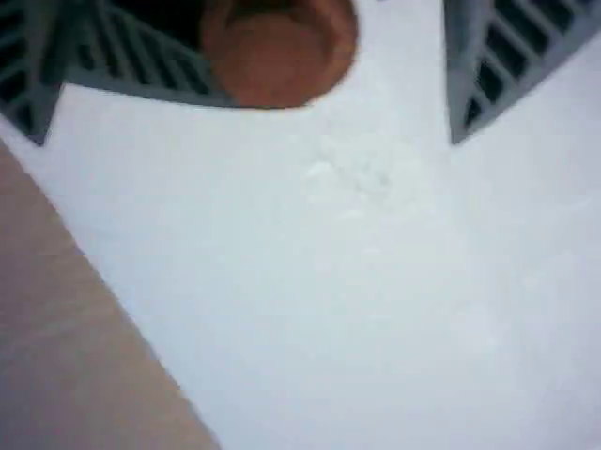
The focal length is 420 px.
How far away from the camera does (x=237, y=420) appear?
220 millimetres

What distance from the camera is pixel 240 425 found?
0.718 ft

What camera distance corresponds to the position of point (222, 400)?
224 mm

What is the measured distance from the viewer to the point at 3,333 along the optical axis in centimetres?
21.4

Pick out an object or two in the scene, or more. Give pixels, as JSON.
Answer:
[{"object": "bolt", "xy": [277, 52]}]

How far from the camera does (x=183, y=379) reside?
8.87 inches
